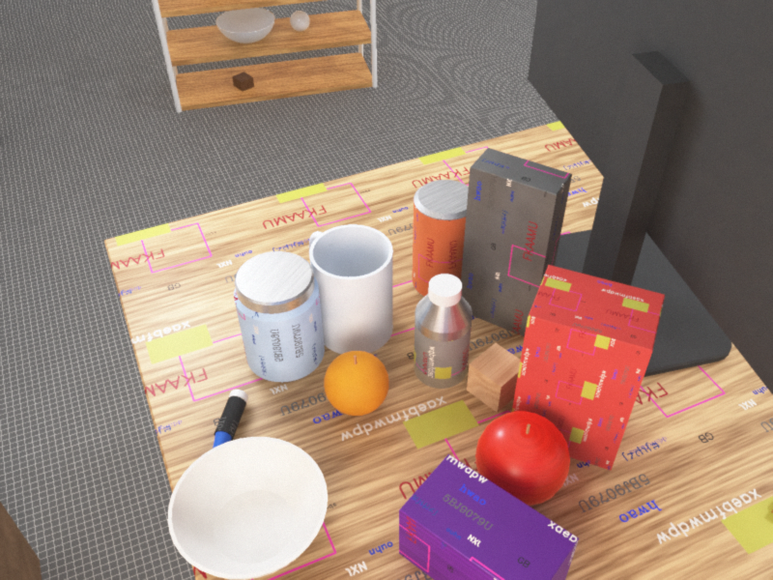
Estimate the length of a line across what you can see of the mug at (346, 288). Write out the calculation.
Real size ≈ 7.2 cm
Endpoints: (319, 290), (393, 287)
Apparent size = sqrt((393 - 319)^2 + (290 - 287)^2) = 74 px
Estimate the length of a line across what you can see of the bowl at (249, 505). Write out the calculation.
Real size ≈ 12.5 cm
Endpoints: (192, 563), (304, 451)
Apparent size = sqrt((304 - 192)^2 + (563 - 451)^2) = 158 px
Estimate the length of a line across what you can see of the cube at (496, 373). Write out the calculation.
Real size ≈ 5.3 cm
Endpoints: (478, 398), (511, 354)
Apparent size = sqrt((511 - 478)^2 + (398 - 354)^2) = 55 px
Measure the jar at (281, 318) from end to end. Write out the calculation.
Real size ≈ 12.8 cm
Endpoints: (268, 252), (293, 380)
Apparent size = sqrt((293 - 268)^2 + (380 - 252)^2) = 130 px
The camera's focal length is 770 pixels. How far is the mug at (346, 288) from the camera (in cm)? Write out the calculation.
Distance = focal length * real size / apparent size = 770 * 7.2 / 74 = 74.9 cm
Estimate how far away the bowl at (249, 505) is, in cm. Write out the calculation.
Distance = focal length * real size / apparent size = 770 * 12.5 / 158 = 60.9 cm
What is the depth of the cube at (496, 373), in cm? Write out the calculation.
Distance = focal length * real size / apparent size = 770 * 5.3 / 55 = 74.2 cm
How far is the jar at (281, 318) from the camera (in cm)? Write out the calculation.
Distance = focal length * real size / apparent size = 770 * 12.8 / 130 = 75.8 cm
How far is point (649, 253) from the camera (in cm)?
88.4
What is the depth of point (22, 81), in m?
2.46
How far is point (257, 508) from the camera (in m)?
0.66
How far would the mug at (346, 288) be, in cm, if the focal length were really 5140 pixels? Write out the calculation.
Distance = focal length * real size / apparent size = 5140 * 7.2 / 74 = 500.1 cm
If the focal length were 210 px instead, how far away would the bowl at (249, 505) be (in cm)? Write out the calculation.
Distance = focal length * real size / apparent size = 210 * 12.5 / 158 = 16.6 cm
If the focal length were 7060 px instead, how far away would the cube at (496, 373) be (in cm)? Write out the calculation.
Distance = focal length * real size / apparent size = 7060 * 5.3 / 55 = 680.3 cm
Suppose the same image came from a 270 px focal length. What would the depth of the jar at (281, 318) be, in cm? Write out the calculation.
Distance = focal length * real size / apparent size = 270 * 12.8 / 130 = 26.6 cm
